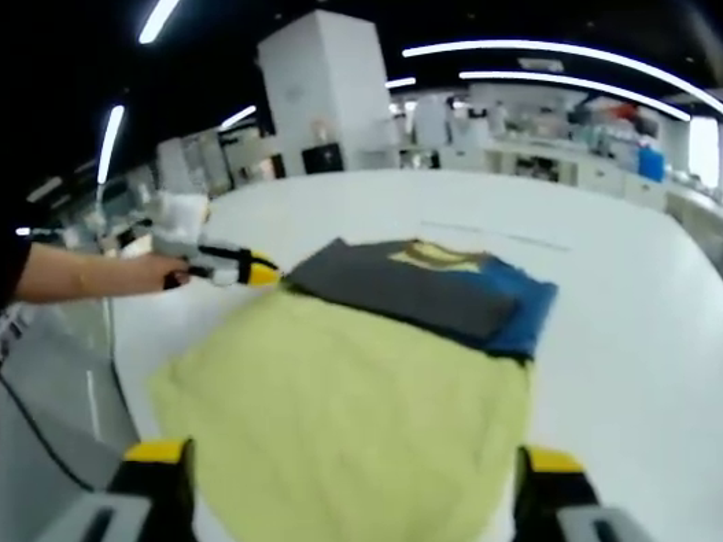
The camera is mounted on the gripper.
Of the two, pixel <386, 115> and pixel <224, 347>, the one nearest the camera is pixel <224, 347>.
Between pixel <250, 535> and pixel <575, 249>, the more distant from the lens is pixel <575, 249>.
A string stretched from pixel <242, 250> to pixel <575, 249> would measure 54 centimeters.
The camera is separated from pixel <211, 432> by 20 centimeters.
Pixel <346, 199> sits 86 centimeters from the camera.
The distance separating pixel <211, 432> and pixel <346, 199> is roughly 75 centimeters.
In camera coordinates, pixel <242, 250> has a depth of 39 centimeters.
